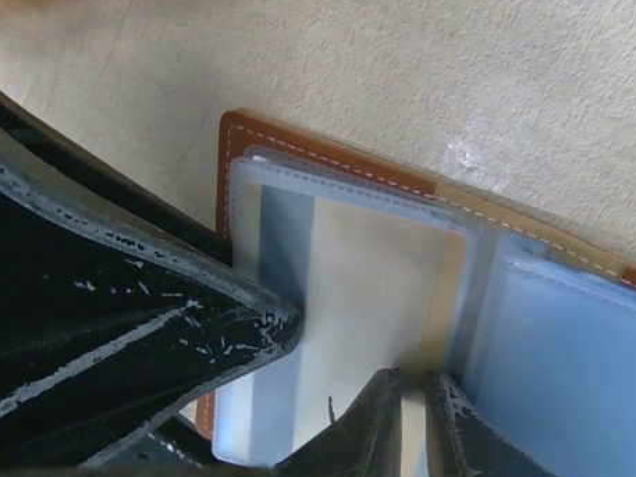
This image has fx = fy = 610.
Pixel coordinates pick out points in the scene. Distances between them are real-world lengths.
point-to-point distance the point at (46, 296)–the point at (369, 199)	65 mm.
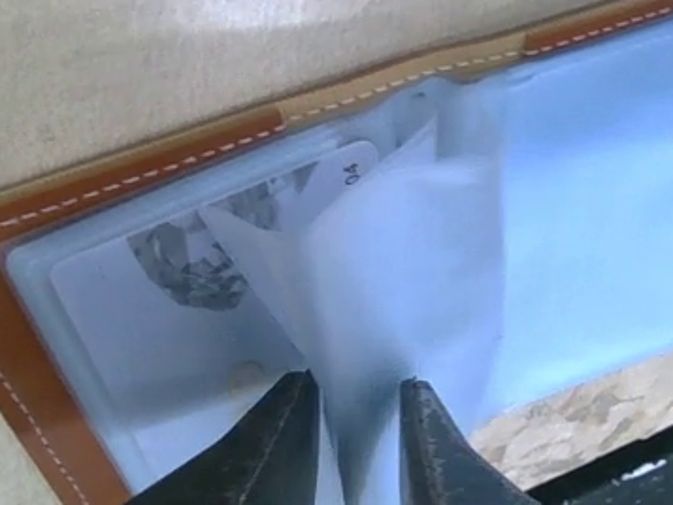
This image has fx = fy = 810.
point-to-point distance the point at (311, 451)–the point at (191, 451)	27 mm.
